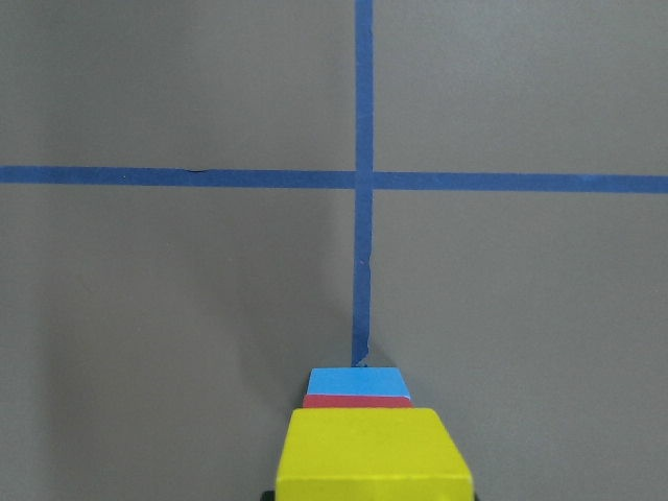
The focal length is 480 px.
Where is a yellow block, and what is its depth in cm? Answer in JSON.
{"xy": [344, 454], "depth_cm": 14.7}
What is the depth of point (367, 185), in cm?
27.6
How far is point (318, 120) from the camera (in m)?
0.275
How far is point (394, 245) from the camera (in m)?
0.278
